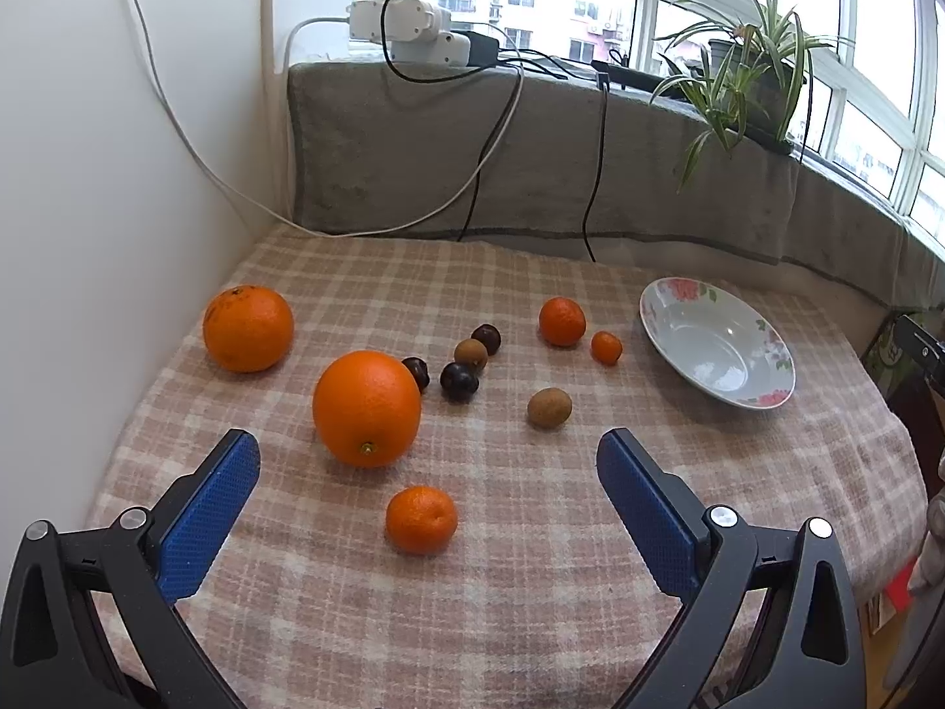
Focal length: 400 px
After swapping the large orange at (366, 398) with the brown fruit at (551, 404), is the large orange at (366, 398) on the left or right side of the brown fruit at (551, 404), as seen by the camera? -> Right.
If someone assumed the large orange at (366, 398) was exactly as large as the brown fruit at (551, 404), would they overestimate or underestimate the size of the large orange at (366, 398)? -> Underestimate.
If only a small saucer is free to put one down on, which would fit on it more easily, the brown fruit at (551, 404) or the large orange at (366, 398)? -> The brown fruit.
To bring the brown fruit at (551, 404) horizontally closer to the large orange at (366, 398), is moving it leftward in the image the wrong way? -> No.
